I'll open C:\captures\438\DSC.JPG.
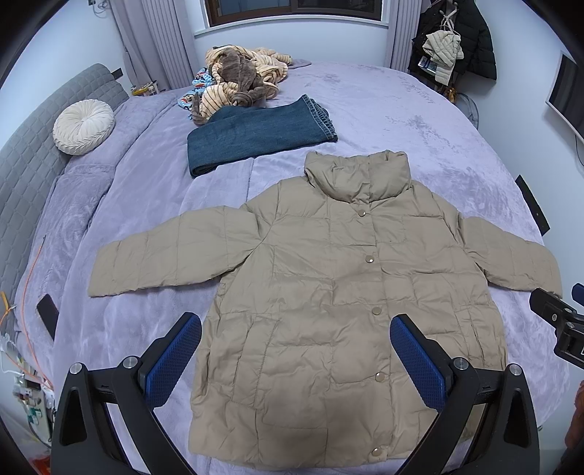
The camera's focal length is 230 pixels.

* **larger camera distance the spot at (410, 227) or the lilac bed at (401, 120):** lilac bed at (401, 120)
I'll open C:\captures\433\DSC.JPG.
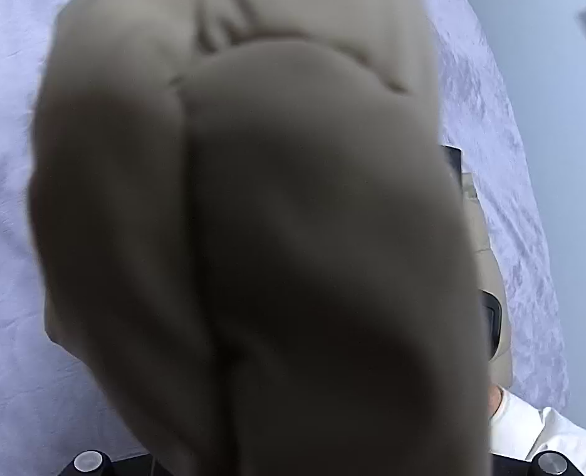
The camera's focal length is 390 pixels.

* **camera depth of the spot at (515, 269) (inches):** 21
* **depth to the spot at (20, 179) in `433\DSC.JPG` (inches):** 9
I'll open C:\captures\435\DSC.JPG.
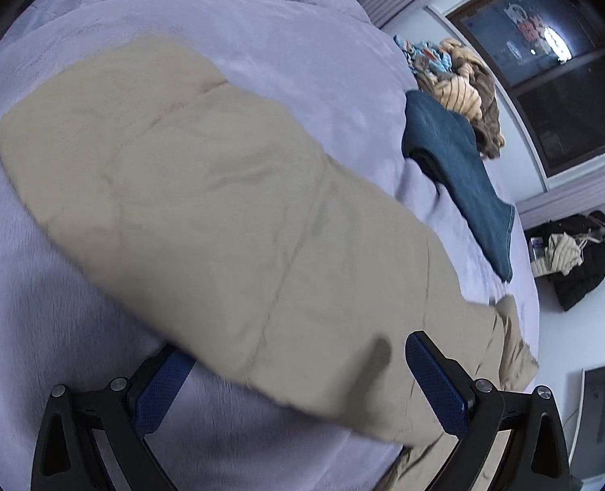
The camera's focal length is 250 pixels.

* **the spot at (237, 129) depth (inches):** 4
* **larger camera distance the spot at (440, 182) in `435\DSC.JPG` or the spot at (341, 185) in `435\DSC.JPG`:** spot at (440, 182) in `435\DSC.JPG`
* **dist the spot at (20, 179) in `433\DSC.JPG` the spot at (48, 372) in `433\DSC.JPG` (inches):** 6
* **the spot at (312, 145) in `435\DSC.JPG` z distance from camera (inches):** 6
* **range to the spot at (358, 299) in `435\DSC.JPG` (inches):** 5
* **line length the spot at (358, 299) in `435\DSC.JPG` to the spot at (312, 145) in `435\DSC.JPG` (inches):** 4
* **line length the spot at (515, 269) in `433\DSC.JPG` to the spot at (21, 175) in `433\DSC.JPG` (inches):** 25
